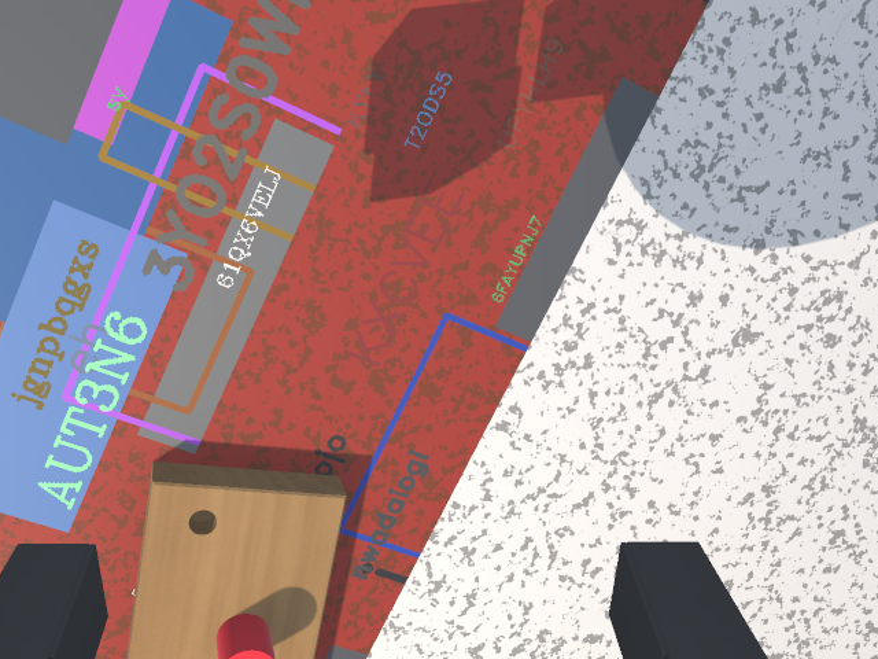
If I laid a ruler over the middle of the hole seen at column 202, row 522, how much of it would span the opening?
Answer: approximately 0.6 cm
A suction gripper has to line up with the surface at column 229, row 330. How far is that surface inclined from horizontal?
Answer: approximately 0°
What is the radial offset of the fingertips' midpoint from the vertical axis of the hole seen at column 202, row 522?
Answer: approximately 3.8 cm
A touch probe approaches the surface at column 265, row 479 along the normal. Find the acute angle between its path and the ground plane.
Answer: approximately 0°
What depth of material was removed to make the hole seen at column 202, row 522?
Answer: approximately 0.6 cm
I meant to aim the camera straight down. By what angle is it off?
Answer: approximately 24°
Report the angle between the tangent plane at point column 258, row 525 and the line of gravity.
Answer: approximately 90°
